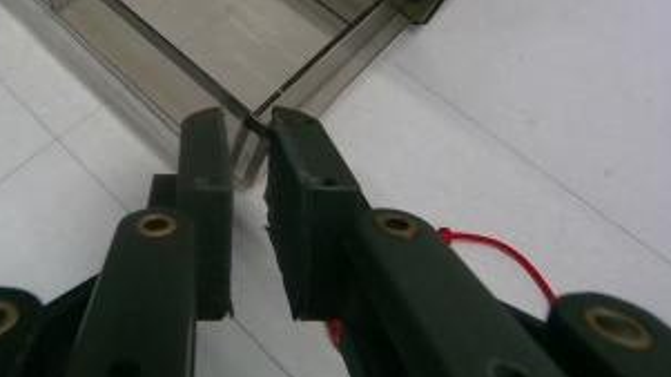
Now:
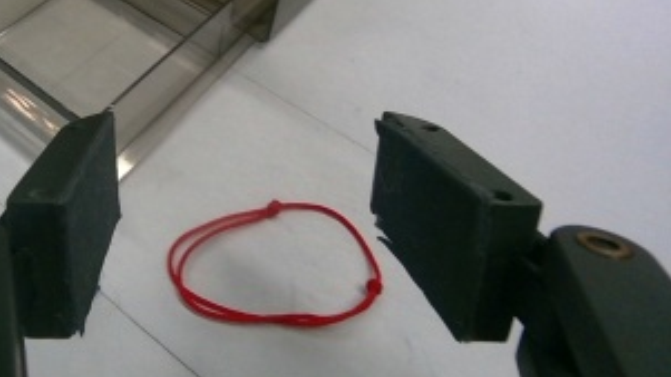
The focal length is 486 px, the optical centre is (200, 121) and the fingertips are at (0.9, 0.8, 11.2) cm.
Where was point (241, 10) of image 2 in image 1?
out of view
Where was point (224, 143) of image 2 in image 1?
[377, 147]
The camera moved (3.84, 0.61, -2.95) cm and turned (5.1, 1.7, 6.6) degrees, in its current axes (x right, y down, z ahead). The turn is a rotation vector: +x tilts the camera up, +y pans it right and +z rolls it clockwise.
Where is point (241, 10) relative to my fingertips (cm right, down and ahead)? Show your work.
In image 1: out of view, so can't triangulate
Depth by eye ~ 17.6 cm
Right of the camera = (x - centre x) * depth / focal length = (241 - 200) * 17.6 / 486 = 1.5 cm
Down from the camera = (y - centre y) * depth / focal length = (10 - 121) * 17.6 / 486 = -4.0 cm
From the fingertips = (right, down, depth) - fingertips = (1.5, -4.0, 17.6) - (0.9, 0.8, 11.2) = (0.6, -4.8, 6.4) cm
Would closing now pinch that exact spot? no
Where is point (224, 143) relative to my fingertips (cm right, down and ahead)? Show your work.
In image 1: (377, 147)
Lens distortion: small
Without the rotation = (377, 147) rotated by (-5.1, -1.7, -6.6) degrees = (366, 170)
Shift in x = 366 - 224 = 142 px
Pixels from centre = 366 - 200 = 166 px
Depth = (focal length * move right - pixels from centre * move ahead) / shift = (486 * 3.84 - 166 * (-2.95)) / 142 = (1866.24 - (-489.7)) / 142 = 2355.94 / 142 = 16.6 cm
Right of the camera = (x - centre x) * depth / focal length = (224 - 200) * 16.6 / 486 = 0.8 cm
Down from the camera = (y - centre y) * depth / focal length = (143 - 121) * 16.6 / 486 = 0.8 cm
From the fingertips = (right, down, depth) - fingertips = (0.8, 0.8, 16.6) - (0.9, 0.8, 11.2) = (-0.1, 0.0, 5.4) cm
Would closing now pinch that exact spot? no
